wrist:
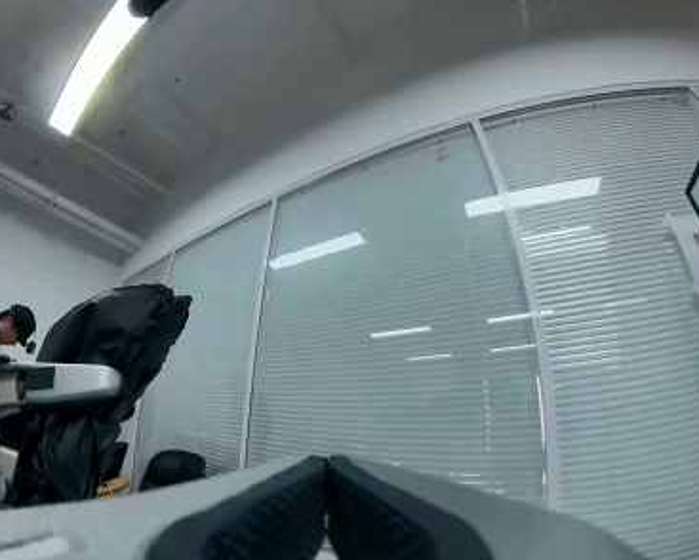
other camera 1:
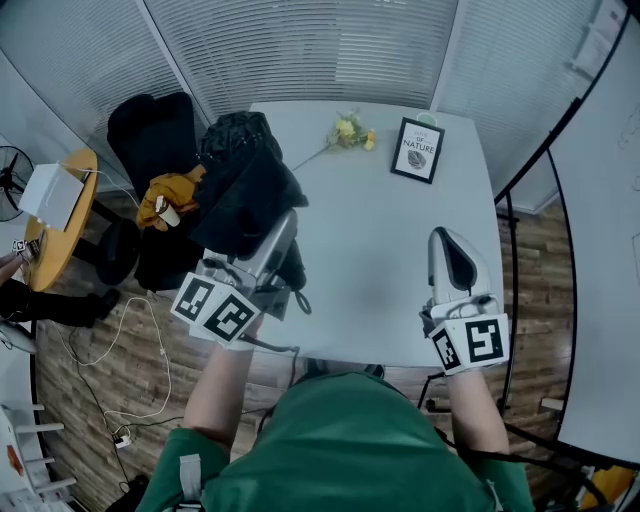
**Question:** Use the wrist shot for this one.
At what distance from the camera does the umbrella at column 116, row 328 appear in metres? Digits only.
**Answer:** 0.21

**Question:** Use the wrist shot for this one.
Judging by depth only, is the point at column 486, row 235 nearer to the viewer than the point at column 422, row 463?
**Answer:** No

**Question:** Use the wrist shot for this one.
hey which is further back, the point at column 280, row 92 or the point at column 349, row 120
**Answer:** point at column 280, row 92

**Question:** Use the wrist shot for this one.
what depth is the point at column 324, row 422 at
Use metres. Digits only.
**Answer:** 0.95

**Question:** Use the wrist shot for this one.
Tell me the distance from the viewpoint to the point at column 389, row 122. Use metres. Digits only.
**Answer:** 1.50

